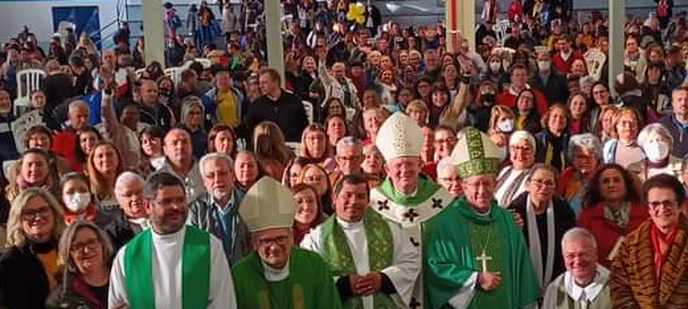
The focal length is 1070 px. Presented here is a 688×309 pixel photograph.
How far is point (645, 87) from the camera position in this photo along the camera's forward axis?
9.55 m

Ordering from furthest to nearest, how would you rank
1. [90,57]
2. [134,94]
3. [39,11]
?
[39,11] > [90,57] > [134,94]

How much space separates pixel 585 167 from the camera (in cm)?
582

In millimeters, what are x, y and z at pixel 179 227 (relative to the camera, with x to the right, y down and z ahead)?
(-589, 264, 3892)

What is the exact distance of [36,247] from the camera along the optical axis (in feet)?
13.9

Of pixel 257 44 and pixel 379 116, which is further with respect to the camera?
pixel 257 44

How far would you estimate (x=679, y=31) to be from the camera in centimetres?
1568

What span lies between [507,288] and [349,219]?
0.71 meters

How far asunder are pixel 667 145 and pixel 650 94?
11.6 feet

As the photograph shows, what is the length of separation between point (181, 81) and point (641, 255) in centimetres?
649

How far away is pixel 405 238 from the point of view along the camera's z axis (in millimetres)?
4468

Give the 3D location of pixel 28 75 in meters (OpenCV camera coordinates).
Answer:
(-4.01, -1.00, 13.99)

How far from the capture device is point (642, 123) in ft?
24.2

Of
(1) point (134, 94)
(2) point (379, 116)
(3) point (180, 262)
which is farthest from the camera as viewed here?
(1) point (134, 94)

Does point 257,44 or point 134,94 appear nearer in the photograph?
point 134,94

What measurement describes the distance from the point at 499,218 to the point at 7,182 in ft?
9.32

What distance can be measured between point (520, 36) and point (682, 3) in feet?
29.2

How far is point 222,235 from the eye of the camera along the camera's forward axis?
5047 millimetres

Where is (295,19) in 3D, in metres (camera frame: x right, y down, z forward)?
(-0.86, -2.44, 19.32)

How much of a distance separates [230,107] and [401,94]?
1559mm

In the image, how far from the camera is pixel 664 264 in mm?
3854

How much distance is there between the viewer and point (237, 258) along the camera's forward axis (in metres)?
5.03
